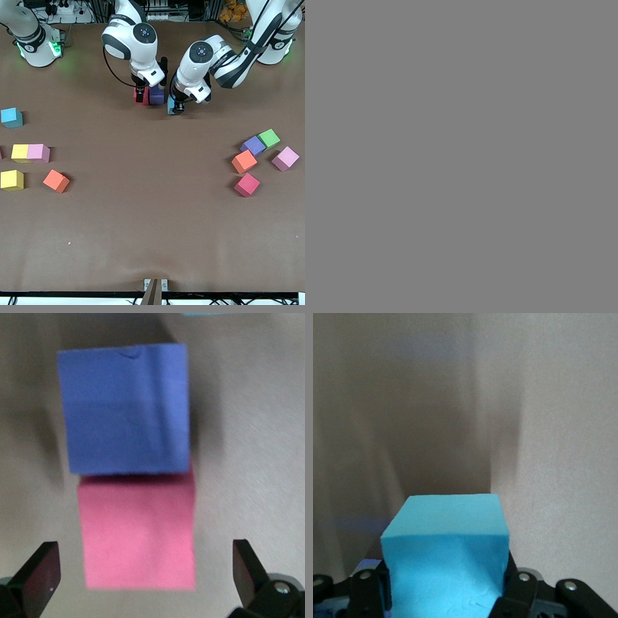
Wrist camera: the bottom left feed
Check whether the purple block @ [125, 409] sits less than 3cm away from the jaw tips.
nope

